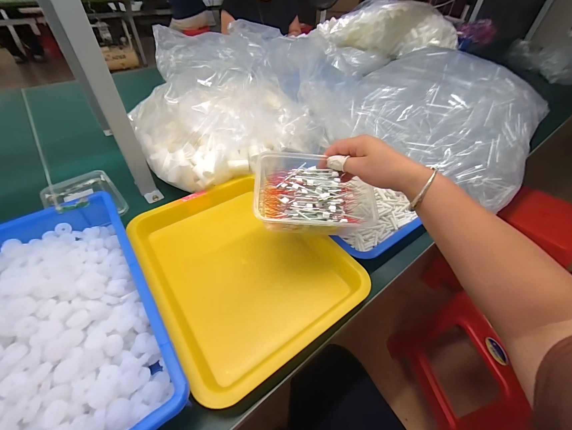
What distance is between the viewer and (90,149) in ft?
2.343

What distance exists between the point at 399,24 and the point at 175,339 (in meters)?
1.205

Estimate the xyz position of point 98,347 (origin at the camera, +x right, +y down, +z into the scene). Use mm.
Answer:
(-201, 142, 282)

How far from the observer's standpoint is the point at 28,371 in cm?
26.2

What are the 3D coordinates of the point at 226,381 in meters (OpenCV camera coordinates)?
(-0.071, 0.198, 0.313)

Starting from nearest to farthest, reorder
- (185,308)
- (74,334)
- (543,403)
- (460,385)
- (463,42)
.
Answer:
(543,403) → (74,334) → (185,308) → (460,385) → (463,42)

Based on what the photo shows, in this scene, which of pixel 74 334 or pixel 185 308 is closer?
pixel 74 334

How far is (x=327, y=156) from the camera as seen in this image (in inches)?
15.86

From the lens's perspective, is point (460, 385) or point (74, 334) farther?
point (460, 385)

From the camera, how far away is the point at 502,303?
27.7 cm

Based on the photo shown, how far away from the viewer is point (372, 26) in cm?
104.5

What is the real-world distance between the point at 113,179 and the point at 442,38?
46.49 inches

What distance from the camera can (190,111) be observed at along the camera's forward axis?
19.77 inches

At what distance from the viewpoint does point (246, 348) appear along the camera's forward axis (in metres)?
0.348

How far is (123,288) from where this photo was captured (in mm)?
338

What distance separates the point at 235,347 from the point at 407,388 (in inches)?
34.43

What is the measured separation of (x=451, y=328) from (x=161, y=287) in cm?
90.9

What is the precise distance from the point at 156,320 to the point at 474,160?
21.52 inches

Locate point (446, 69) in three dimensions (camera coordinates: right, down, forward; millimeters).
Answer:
(394, -355, 643)

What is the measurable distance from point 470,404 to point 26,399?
1075mm

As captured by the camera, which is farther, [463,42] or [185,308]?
[463,42]

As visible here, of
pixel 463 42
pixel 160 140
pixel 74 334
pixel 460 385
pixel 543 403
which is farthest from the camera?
pixel 463 42

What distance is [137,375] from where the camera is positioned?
0.283m
